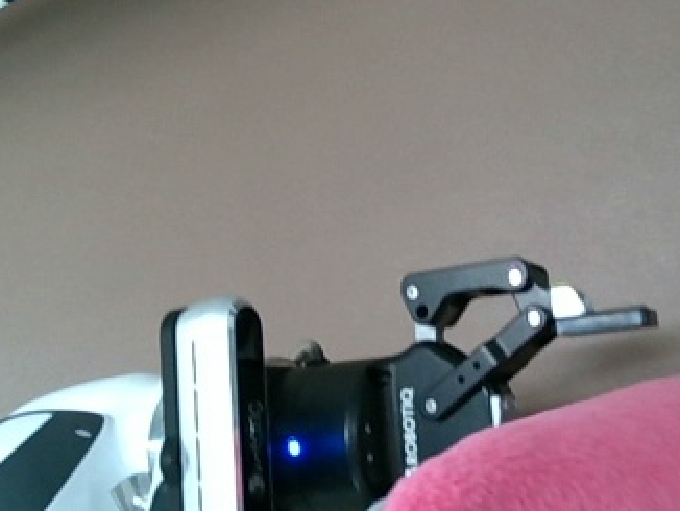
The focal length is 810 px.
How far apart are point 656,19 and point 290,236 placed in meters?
0.29

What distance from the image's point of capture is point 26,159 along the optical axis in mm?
776

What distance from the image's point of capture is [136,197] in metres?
0.70

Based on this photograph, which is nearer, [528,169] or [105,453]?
[105,453]

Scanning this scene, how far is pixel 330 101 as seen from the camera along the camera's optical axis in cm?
60.7

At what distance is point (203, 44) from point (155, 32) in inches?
2.21

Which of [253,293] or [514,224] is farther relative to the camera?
[253,293]

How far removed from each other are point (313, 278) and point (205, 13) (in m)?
0.25

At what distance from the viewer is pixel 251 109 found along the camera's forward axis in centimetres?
64.6

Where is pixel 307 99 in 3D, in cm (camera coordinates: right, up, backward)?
(-2.3, 11.6, -61.8)

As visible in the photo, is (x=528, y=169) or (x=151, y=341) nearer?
(x=528, y=169)

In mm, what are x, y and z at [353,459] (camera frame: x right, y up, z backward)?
(5, -78, -304)

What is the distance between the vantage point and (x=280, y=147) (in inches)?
24.64

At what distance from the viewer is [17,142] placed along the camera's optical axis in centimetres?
78.5

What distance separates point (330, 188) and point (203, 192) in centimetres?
11.9

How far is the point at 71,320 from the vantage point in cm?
72.3

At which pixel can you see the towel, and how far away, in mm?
[641, 501], 173 mm

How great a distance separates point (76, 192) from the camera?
2.418 ft
